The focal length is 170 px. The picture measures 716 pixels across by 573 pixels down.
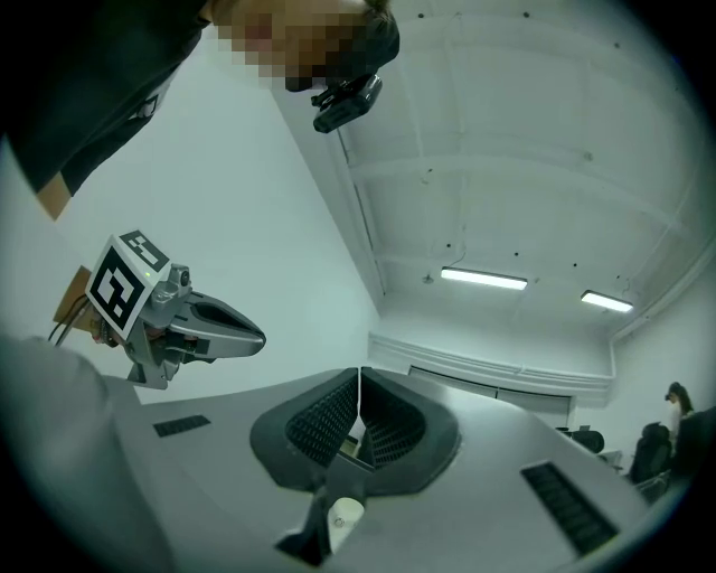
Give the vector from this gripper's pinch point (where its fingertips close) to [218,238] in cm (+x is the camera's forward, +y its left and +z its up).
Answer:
(70.1, 81.5, 32.8)

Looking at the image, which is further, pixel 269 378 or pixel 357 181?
pixel 357 181

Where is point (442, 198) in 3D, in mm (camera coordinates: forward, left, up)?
(1994, -1117, 1171)

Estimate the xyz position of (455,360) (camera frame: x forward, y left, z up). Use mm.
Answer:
(2529, -1652, -1284)

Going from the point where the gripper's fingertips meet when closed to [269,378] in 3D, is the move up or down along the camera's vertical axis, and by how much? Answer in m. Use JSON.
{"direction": "down", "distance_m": 0.742}

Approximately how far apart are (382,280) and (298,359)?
258.6 centimetres

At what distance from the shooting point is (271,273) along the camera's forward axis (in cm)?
119.0

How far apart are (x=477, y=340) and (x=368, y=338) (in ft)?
6.685

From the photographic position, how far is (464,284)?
2833mm

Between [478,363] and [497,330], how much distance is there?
0.810 m

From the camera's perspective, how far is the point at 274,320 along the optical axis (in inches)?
49.66

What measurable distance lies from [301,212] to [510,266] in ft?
10.107

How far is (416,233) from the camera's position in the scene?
2604 millimetres

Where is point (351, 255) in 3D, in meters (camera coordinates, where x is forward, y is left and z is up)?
(2.653, 0.116, 0.478)

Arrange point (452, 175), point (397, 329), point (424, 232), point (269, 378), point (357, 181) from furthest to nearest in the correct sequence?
1. point (397, 329)
2. point (424, 232)
3. point (357, 181)
4. point (452, 175)
5. point (269, 378)

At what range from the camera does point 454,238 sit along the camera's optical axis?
2.366 meters

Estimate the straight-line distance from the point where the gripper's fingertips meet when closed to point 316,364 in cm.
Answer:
194.6

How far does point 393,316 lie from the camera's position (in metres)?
3.531

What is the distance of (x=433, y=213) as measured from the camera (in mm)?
2216

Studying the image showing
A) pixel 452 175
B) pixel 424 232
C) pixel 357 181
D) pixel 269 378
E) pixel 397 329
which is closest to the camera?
pixel 269 378

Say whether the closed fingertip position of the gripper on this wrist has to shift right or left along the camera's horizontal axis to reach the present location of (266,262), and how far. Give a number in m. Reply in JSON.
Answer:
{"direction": "left", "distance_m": 0.667}

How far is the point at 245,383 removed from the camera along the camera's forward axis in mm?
1047

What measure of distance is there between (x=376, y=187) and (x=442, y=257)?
5.080 ft

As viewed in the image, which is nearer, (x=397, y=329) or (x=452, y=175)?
(x=452, y=175)

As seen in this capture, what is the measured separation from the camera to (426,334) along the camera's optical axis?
120.38 inches

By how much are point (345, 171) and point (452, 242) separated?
1906 mm
